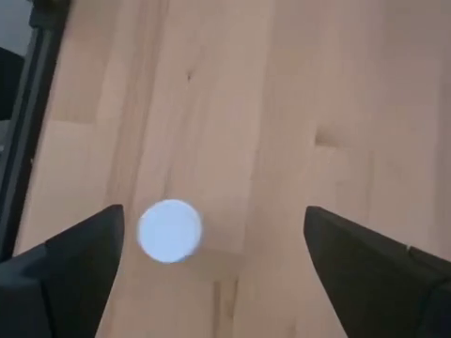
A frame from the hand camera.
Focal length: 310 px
**Question:** Would the white cap at pixel (169, 226) go between two walls 0.07 meters apart?
**Answer:** yes

**Question:** what is distance of the white cap at pixel (169, 226) to the camera
(Unit: m)
**Answer:** 0.186 meters

